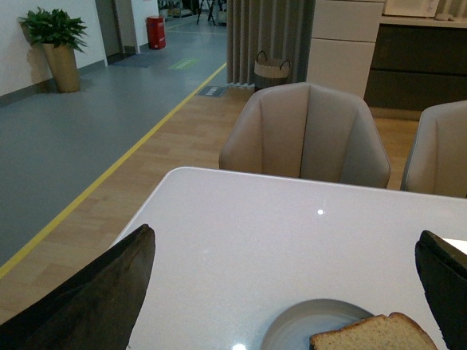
**Question:** What is the distance that the fingertips are from the bread located at <394, 336>, in millimeters?
**Answer:** approx. 386 mm

**Question:** how far sideways is the plate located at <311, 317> from the tool tip
I need it in millimeters.
**Answer:** right by 73 mm

**Question:** camera to the plate distance pls
I need it in millimeters.
**Answer:** approx. 457 mm

**Question:** How far is the plate displaced vertically from the end effector's aim, in the end effector frame, in millimeters?
**Answer:** down by 343 mm

